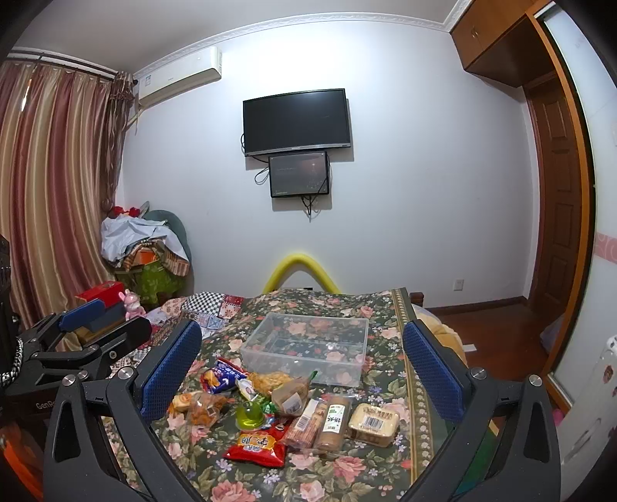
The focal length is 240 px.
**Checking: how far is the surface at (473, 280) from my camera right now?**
158.2 cm.

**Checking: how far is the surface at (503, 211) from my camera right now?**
139.8 cm.

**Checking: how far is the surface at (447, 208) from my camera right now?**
148.2 cm.

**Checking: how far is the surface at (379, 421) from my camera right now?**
29.1 cm.

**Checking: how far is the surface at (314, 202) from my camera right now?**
161.5 cm.

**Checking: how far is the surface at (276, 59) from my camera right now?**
136.9 cm.

